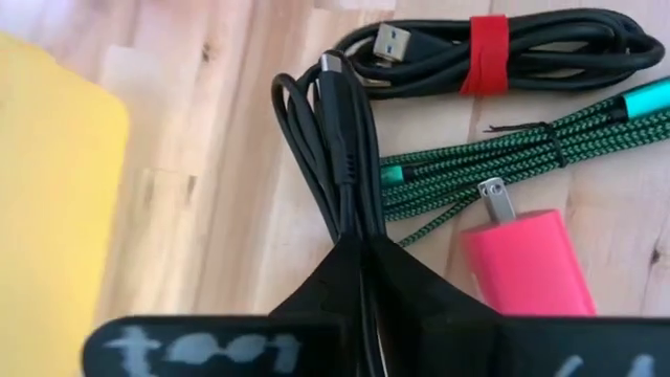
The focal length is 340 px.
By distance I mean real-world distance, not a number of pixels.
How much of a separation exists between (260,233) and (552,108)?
14.6 centimetres

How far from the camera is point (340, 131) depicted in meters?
0.115

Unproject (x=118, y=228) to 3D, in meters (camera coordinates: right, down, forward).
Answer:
(-0.127, 0.021, 0.195)

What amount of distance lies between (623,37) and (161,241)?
0.233 metres

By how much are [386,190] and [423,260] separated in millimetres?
36

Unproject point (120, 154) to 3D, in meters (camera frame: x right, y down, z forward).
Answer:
(-0.126, -0.022, 0.196)

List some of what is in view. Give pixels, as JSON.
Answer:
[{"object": "floppy black cable", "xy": [326, 157]}]

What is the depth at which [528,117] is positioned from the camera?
146 mm

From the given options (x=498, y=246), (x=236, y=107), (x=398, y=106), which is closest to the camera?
(x=498, y=246)

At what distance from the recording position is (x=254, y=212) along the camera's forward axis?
0.175m

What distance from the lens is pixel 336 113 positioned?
115 mm

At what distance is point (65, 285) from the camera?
17.2 cm

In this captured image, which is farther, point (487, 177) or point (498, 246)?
point (487, 177)

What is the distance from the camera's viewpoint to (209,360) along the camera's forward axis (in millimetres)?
36

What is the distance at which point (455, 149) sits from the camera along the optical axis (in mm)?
147

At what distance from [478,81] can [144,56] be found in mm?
188

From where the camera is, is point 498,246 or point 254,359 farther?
point 498,246

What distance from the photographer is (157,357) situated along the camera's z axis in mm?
36
